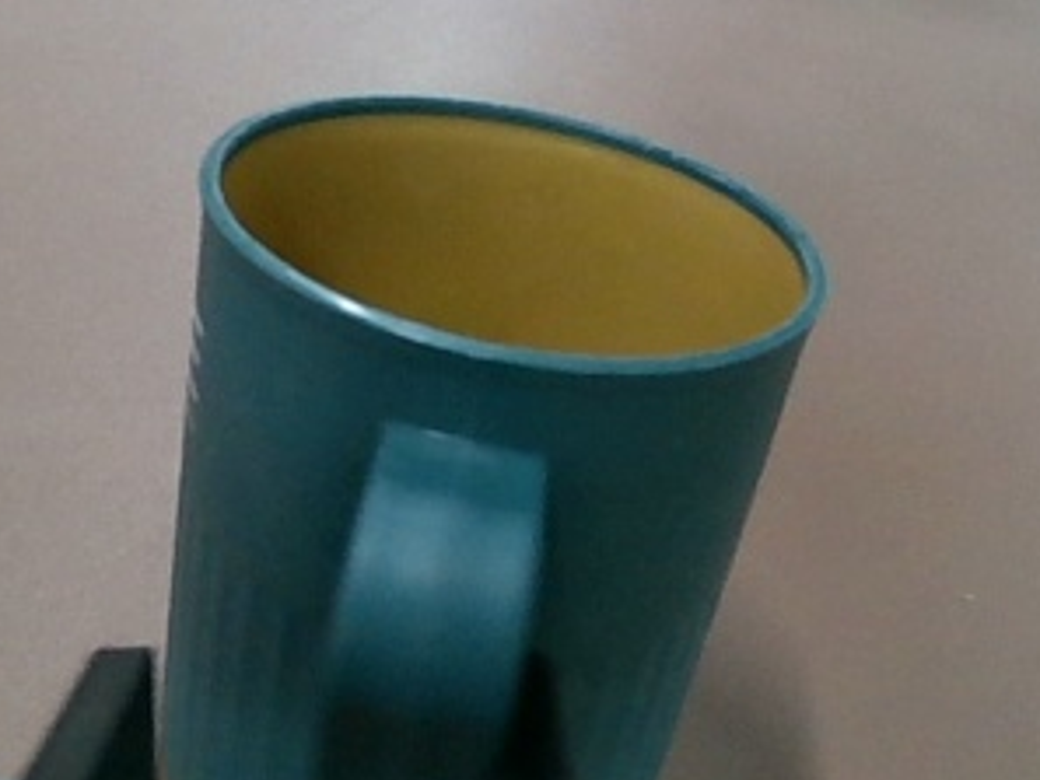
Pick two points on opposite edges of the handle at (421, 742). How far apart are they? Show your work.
Real size ≈ 1.7 cm
Edges: (324, 725), (503, 757)
Size in pixels = √((503 − 324)² + (757 − 725)²) = 182 px
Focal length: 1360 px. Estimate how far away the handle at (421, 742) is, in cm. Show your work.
Distance from the camera = focal length × real size / size in pixels = 1360 × 1.7 / 182 = 12.7 cm
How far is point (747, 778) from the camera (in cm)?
21.6
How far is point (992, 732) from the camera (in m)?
0.23
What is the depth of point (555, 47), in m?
0.61
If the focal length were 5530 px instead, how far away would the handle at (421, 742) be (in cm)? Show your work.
Distance from the camera = focal length × real size / size in pixels = 5530 × 1.7 / 182 = 51.7 cm
